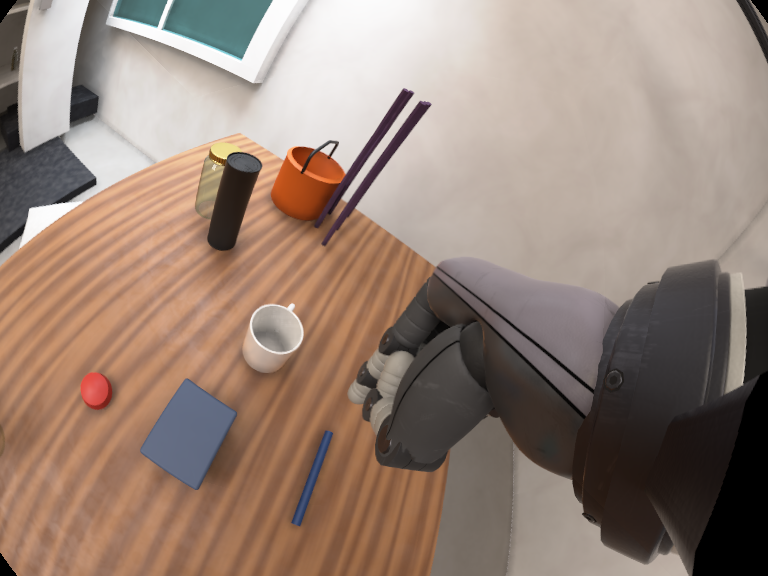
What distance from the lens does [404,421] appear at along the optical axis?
82mm

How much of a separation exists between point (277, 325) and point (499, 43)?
1296 mm

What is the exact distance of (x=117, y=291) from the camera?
13.67 inches

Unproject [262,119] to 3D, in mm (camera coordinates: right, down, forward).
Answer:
(-630, -874, 1183)

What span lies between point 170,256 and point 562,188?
1.483m

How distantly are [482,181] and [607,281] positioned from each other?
0.980 metres

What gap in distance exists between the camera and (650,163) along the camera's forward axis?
841 mm

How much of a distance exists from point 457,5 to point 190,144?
166.4 cm

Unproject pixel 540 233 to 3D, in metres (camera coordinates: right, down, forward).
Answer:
(0.791, -0.276, 1.253)

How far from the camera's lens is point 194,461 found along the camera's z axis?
0.247 meters

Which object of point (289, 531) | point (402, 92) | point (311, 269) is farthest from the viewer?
point (311, 269)

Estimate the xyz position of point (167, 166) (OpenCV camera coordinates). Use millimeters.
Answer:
(-603, -338, 568)

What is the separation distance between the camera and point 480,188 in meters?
1.202

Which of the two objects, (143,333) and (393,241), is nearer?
(143,333)

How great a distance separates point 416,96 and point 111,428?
139.5cm

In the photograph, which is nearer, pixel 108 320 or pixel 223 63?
pixel 108 320

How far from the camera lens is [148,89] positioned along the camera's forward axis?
1.081m

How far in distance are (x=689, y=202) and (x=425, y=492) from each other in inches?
74.47

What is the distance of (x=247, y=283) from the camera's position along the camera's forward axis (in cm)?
54.3

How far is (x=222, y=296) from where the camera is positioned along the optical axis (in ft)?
1.606

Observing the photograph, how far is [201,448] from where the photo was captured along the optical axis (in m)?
0.263

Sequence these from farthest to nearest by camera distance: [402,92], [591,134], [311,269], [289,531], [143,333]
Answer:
[591,134], [311,269], [402,92], [143,333], [289,531]

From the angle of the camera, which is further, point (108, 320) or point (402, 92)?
point (402, 92)
